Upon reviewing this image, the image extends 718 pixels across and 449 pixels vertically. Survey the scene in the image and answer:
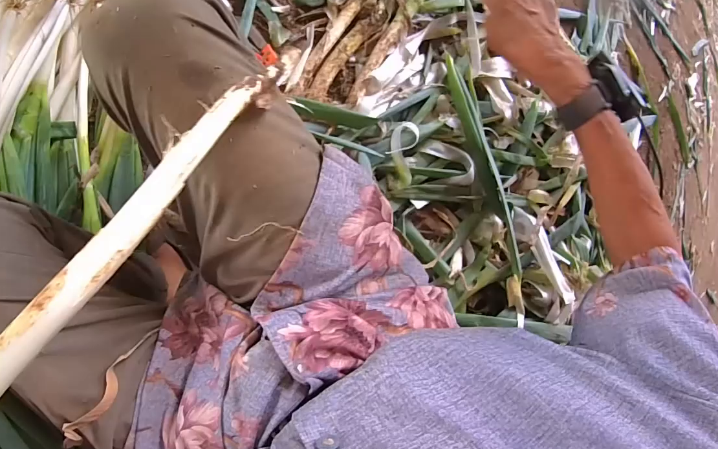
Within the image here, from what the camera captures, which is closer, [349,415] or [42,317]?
[42,317]

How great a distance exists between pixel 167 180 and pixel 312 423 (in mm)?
153

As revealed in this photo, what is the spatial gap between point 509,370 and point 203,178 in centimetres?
23.9

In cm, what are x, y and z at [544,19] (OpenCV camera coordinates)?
(18.7, -19.0, 31.5)

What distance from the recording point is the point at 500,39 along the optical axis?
325 millimetres

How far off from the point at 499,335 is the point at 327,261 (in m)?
0.142

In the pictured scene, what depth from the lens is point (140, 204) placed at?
0.509ft

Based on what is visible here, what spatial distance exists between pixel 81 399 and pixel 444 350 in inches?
11.58

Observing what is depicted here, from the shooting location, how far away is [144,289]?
1.445 ft

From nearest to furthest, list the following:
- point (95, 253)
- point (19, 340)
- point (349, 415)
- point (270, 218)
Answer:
point (19, 340)
point (95, 253)
point (349, 415)
point (270, 218)

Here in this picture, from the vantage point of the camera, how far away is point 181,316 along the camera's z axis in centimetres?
35.1

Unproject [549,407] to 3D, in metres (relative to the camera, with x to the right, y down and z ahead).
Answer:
(0.109, 0.097, 0.184)

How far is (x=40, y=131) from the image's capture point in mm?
407

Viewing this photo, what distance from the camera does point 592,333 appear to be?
0.258 meters

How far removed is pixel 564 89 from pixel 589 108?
2.8 cm

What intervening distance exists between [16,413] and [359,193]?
0.429 metres

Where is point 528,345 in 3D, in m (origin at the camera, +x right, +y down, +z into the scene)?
(0.120, 0.081, 0.248)

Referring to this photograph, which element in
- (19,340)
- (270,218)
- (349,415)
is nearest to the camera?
(19,340)

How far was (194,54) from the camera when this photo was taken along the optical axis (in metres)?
0.230

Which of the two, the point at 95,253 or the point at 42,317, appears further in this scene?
the point at 95,253

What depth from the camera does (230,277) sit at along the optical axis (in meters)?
0.322

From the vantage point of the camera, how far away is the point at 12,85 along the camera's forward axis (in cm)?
30.5
